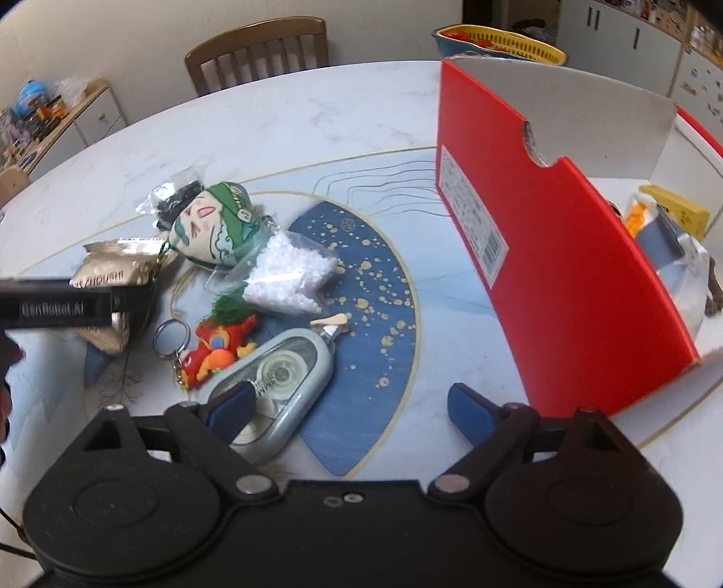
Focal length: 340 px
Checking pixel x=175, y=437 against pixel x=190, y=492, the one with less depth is pixel x=190, y=492.
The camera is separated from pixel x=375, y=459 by 6.0 in.
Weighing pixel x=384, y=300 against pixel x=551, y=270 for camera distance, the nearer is pixel x=551, y=270.
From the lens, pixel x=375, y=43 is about 35.9 in away.
